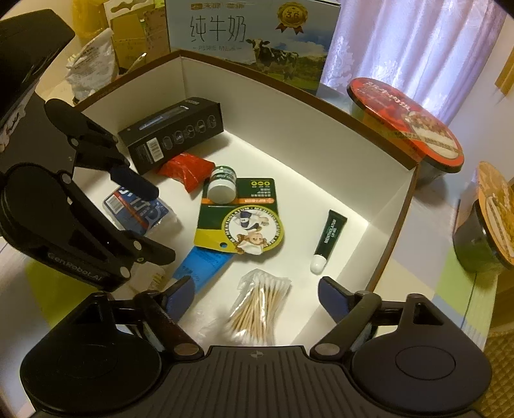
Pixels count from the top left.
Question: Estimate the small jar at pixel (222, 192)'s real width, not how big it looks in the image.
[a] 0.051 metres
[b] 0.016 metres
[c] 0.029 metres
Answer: [c]

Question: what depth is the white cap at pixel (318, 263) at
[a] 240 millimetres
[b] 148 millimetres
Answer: [a]

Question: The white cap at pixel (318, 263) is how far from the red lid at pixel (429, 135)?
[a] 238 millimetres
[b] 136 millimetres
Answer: [a]

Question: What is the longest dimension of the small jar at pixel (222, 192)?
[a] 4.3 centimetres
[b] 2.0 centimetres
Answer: [a]

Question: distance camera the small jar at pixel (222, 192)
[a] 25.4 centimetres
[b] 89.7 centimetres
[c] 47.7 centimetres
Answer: [a]

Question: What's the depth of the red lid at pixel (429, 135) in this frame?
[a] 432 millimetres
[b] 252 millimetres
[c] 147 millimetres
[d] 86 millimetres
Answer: [b]

